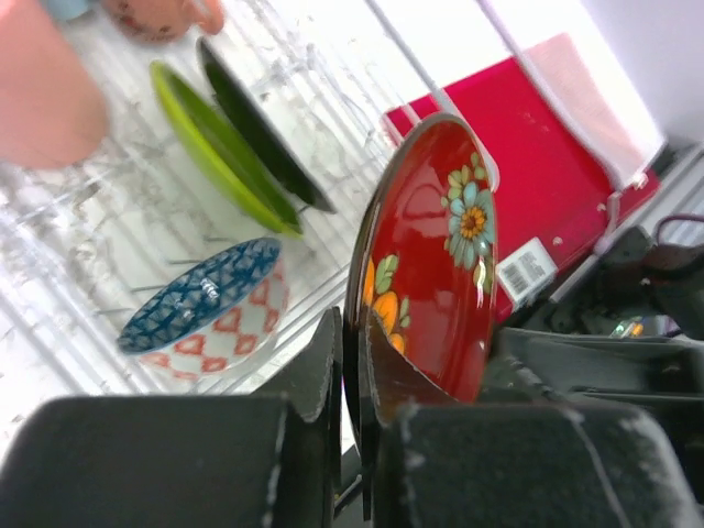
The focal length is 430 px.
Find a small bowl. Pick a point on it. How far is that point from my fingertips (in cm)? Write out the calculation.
Where the fingertips would meet: pixel (353, 319), depth ≈ 14.9 cm
Small bowl: pixel (221, 310), depth ≈ 22.9 cm
Forward = object depth - fingertip depth = 22.9 - 14.9 = 8.0 cm
Right of the fingertips ≈ -7.1 cm
Down from the fingertips ≈ 0.5 cm
Total distance = √(forward² + right² + down²) = √(8.0² + (-7.1)² + 0.5²) = 10.7 cm
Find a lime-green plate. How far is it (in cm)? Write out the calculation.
Pixel: (221, 153)
Edge pixels: (150, 67), (288, 233)
Span in pixels = √((288 - 150)² + (233 - 67)²) = 216 px
Real span ≈ 12.9 cm
Depth = focal length · real span / span in pixels = 430 · 12.9 / 216 = 25.7 cm
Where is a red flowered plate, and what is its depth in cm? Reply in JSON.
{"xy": [424, 257], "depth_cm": 19.7}
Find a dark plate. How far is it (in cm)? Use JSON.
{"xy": [233, 98], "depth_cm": 25.8}
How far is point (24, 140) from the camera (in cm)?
27.2
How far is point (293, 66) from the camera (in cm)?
41.0
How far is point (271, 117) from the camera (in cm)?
39.5
